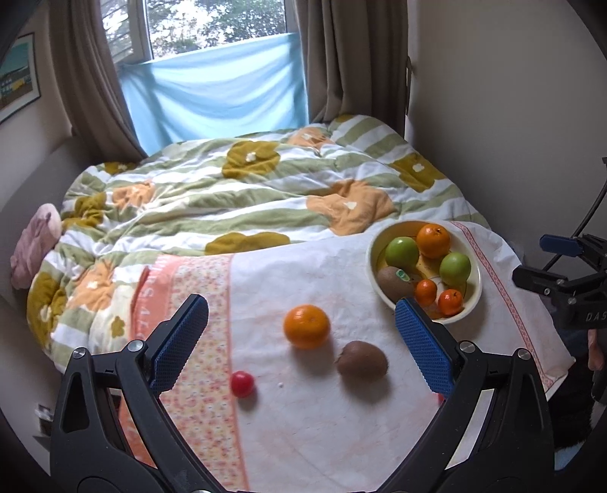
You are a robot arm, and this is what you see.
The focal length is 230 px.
the depth at point 413,46? Measure in centimeters. Leave out the unit.
Answer:
88.7
Depth estimate for point 126,364, please. Measure in centimeters. Leave out the unit.
Answer:
5.1
How far away from the viewer does point 188,382 sit? Measure in centimeters. Leave out the unit.
Answer:
23.6
distance camera point 475,110
Measure in centimeters. Leave out the unit.
Answer:
68.4
